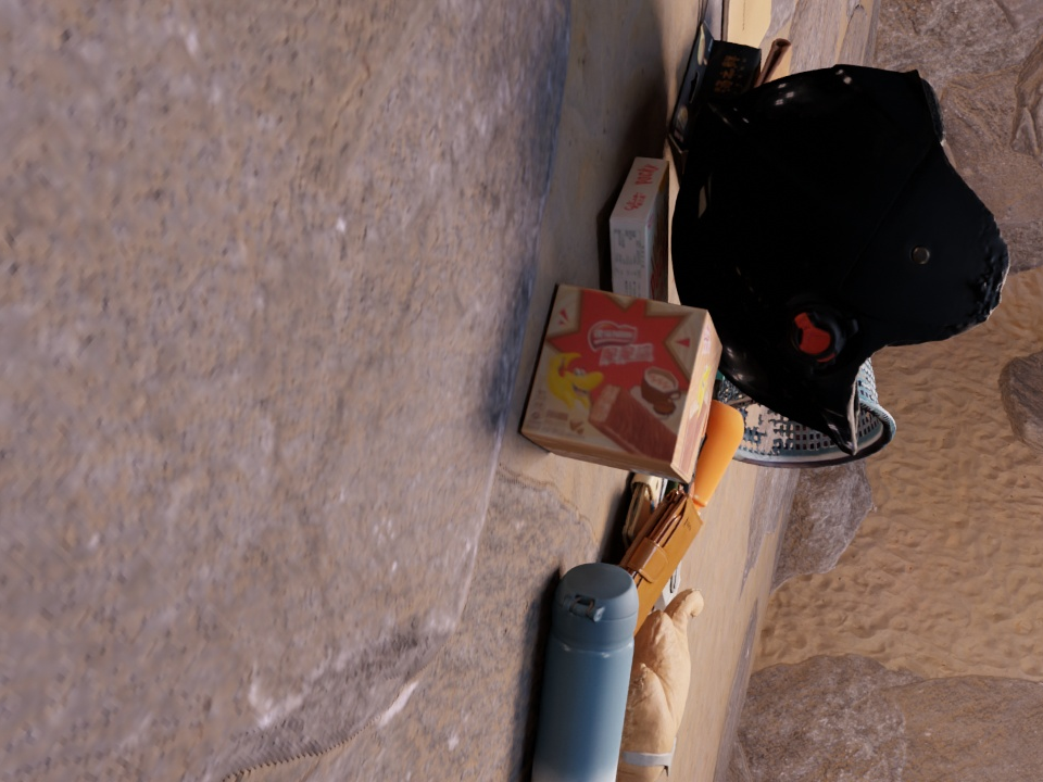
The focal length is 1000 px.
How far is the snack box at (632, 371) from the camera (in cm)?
60.4
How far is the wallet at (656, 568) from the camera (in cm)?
86.9
